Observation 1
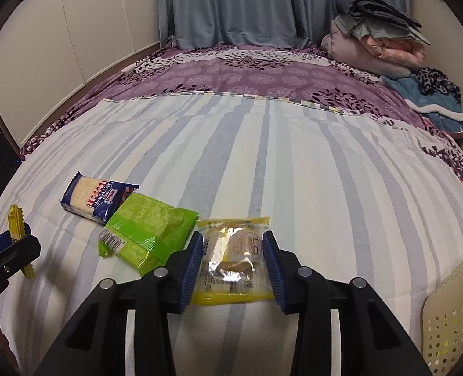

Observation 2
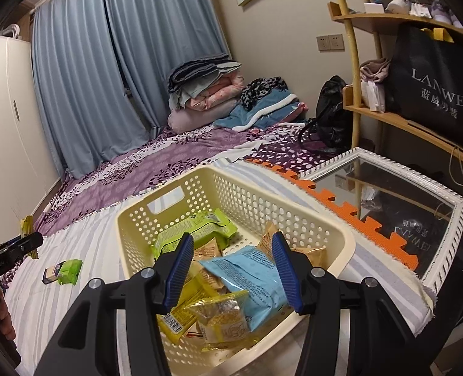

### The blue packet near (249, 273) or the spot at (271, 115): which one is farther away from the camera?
the spot at (271, 115)

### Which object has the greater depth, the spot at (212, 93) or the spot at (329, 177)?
the spot at (212, 93)

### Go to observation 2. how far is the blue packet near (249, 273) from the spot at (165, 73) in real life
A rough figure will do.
~1764 millimeters

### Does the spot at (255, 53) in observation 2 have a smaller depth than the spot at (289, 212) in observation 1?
no

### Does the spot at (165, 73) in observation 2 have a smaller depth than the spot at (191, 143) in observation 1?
no

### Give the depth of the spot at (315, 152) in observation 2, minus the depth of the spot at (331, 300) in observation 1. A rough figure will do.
638 millimeters

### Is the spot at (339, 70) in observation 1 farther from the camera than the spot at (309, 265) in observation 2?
yes

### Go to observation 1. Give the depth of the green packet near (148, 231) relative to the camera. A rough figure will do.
~126 millimeters

